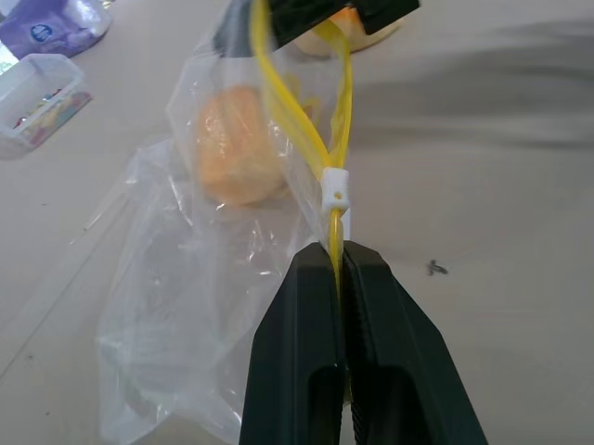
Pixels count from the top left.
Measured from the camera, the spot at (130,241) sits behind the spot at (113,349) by 4.2 centimetres.
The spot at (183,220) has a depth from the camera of 21.0 centimetres.
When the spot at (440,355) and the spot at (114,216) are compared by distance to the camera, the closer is the spot at (440,355).
